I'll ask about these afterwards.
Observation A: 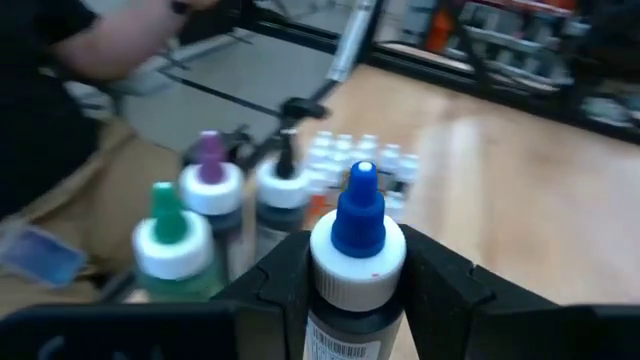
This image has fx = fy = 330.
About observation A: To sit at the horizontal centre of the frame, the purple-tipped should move right.
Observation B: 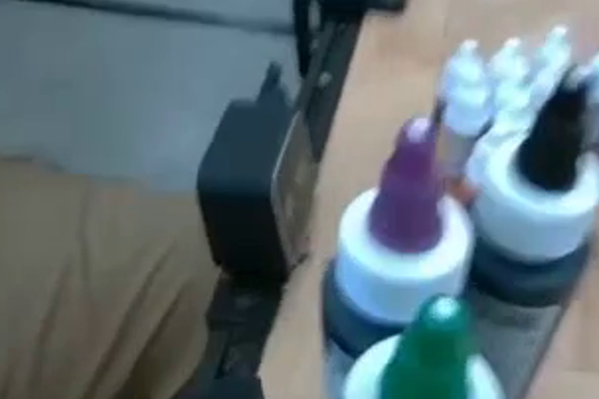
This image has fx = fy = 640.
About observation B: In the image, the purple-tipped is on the right.
